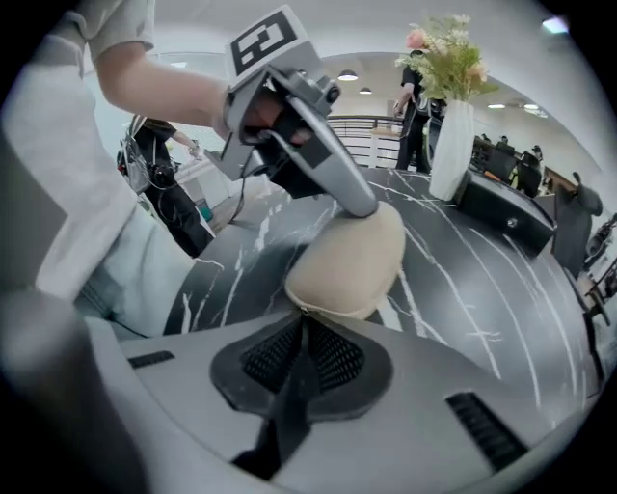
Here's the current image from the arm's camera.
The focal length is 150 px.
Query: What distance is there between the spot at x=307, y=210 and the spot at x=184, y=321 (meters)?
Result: 0.246 m
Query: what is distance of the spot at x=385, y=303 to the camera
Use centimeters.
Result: 12.7 cm
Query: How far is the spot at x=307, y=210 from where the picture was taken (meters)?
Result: 0.261 m
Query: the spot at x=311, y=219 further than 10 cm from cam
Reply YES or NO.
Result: YES
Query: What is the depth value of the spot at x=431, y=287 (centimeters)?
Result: 12.9 cm
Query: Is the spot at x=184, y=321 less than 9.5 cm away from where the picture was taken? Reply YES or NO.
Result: NO
